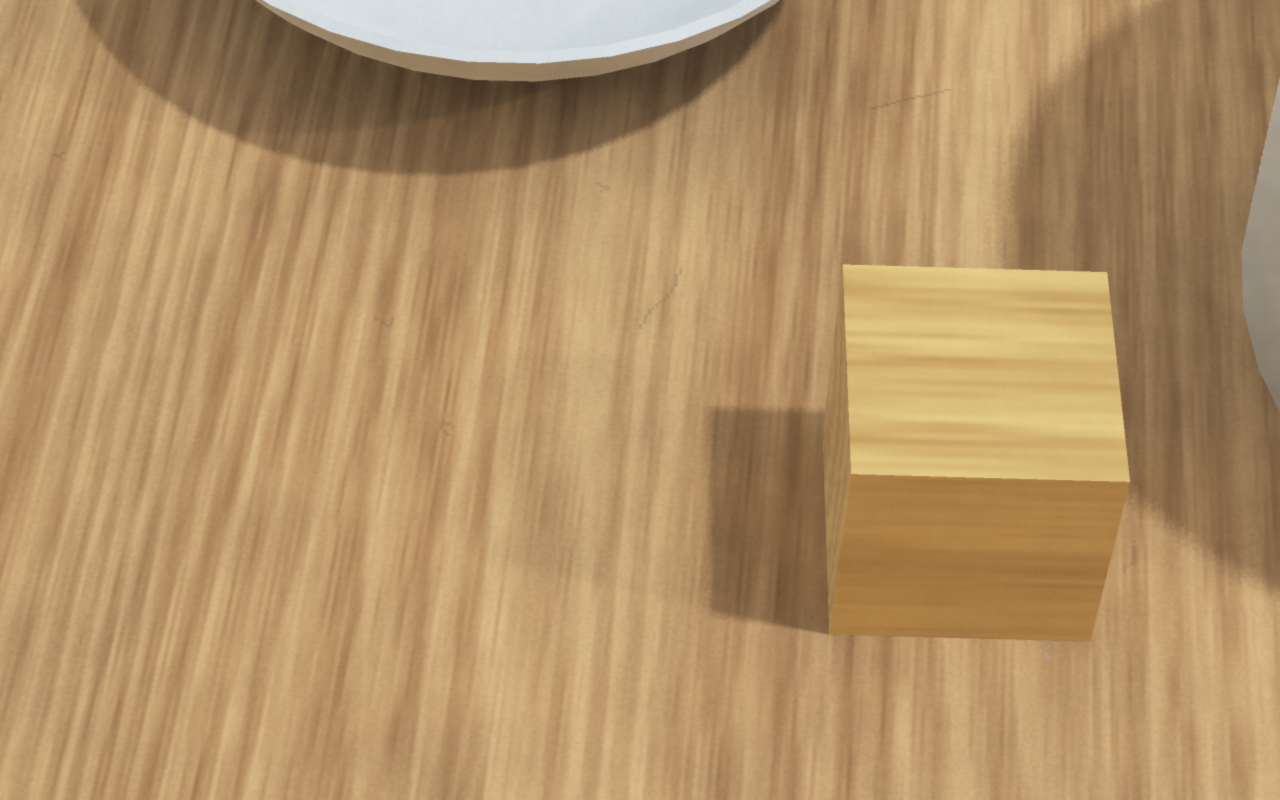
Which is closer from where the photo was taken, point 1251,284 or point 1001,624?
point 1001,624

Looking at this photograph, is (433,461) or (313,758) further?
(433,461)

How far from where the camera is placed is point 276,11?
23.16 inches

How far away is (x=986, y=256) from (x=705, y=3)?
0.253 ft

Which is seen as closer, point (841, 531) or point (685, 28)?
point (841, 531)

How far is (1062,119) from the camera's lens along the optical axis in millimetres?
621

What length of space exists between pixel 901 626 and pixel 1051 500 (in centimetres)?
4.1

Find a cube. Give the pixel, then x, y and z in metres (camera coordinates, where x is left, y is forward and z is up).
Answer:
(972, 453), at (-0.053, 0.511, -0.009)

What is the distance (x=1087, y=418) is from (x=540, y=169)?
0.137 m

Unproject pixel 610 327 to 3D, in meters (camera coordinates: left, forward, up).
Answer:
(0.005, 0.584, 0.013)

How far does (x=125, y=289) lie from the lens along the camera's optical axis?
58.6cm

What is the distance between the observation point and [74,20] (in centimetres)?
62.9

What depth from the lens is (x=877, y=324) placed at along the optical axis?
0.528m

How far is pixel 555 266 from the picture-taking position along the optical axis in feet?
1.945

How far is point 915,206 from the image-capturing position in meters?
0.605

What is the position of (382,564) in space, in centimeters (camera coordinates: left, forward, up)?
(4.4, 54.9, -2.8)

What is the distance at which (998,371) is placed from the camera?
52.2 cm
